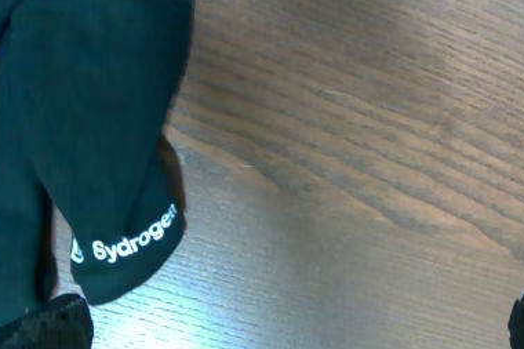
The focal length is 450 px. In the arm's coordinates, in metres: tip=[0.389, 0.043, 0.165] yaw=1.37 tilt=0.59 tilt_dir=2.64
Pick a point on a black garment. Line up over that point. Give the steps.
Black garment: pixel (25, 3)
Going straight down, the gripper lands at: (242, 245)
Error right in the picture ~ -0.120 m
Error up in the picture ~ 0.130 m
Picture right, in the arm's axes = (cos(yaw), sin(yaw)) = (cos(1.37), sin(1.37)) = (0.199, 0.980)
Picture up, in the arm's axes = (-sin(yaw), cos(yaw)) = (-0.980, 0.199)
Move = error right * picture right + error up * picture up = -0.120 * (0.199, 0.980) + 0.130 * (-0.980, 0.199) = (-0.151, -0.092) m
Goal = tip + move = (0.389, 0.043) + (-0.151, -0.092) = (0.238, -0.049) m
Length of the move = sqrt((-0.151)**2 + (-0.092)**2) = 0.177 m
Lined up before moving (within 0.02 m)? 0.177 >= 0.02, so no
